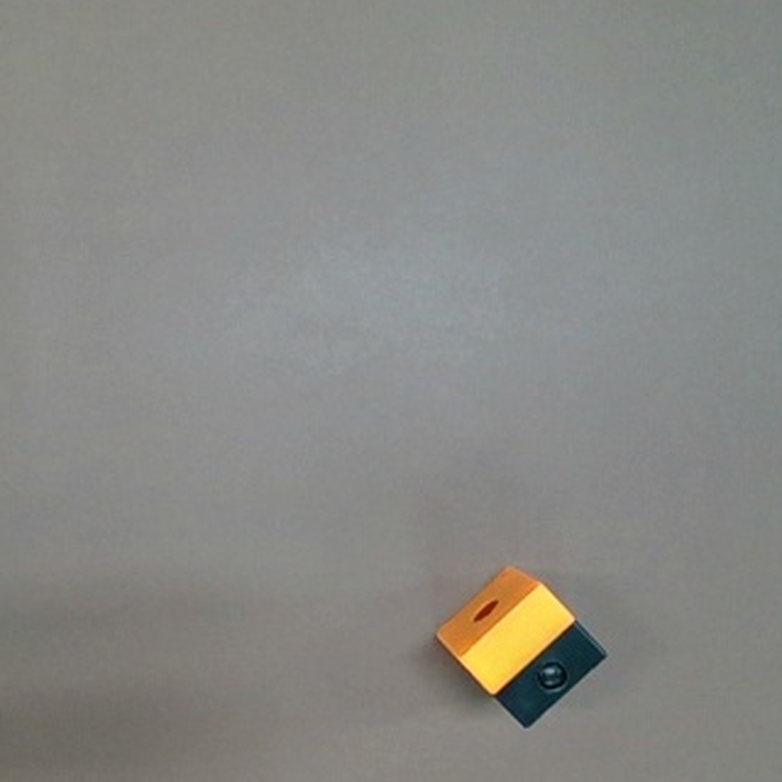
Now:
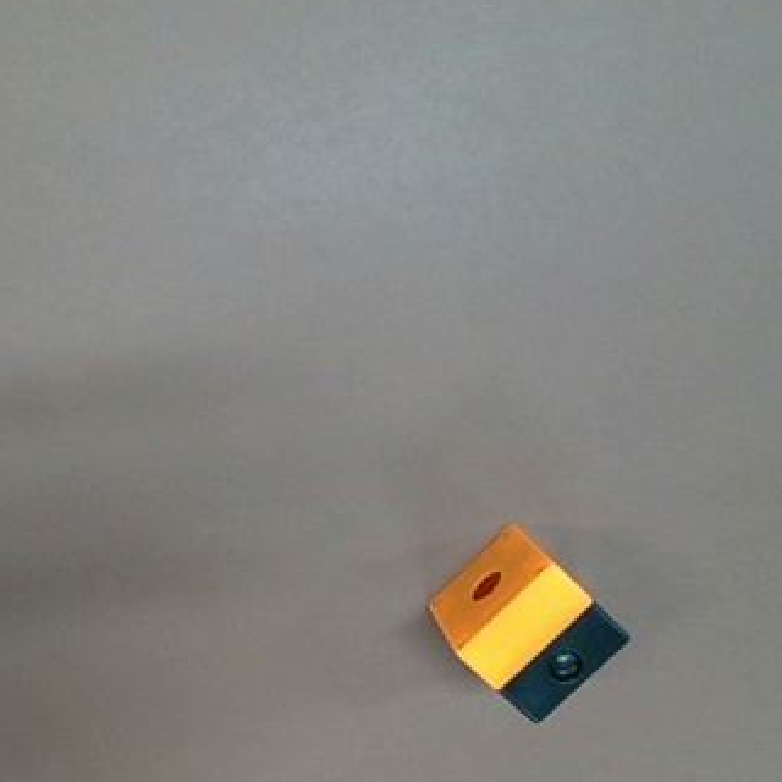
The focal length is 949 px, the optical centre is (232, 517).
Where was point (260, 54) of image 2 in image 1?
[318, 178]
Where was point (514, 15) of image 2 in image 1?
[515, 161]
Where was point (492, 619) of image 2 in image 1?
[489, 631]
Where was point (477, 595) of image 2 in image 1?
[477, 618]
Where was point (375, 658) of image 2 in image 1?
[387, 679]
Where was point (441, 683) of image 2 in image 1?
[446, 704]
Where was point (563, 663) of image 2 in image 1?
[549, 674]
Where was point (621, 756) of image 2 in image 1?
out of view
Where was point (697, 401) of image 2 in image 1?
[664, 471]
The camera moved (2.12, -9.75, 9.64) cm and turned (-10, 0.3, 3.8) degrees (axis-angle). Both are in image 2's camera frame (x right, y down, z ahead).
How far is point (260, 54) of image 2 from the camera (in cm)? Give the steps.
Same point in image 1: (318, 178)
Lens distortion: small
With the camera's turn undone = (318, 178) rotated by (10, -0.3, -3.8) degrees = (290, -28)
Parallax in y = -28 − 54 = -82 px
Pixels from centre = -28 − 517 = -545 px
Depth = (focal length × move down − pixels from centre × move ahead) / parallax = (949 × (-9.75) − (-545) × 9.64) / (-82) = (-9252.75 − (-5253.8)) / (-82) = -3998.95 / (-82) = 48.8 cm
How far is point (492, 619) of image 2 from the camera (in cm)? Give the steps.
Same point in image 1: (489, 631)
Lens distortion: small
With the camera's turn undone = (489, 631) rotated by (10, -0.3, -3.8) degrees = (484, 448)
Parallax in y = 448 − 619 = -171 px
Pixels from centre = 448 − 517 = -69 px
Depth = (focal length × move down − pixels from centre × move ahead) / parallax = (949 × (-9.75) − (-69) × 9.64) / (-171) = (-9252.75 − (-665.16)) / (-171) = -8587.59 / (-171) = 50.2 cm
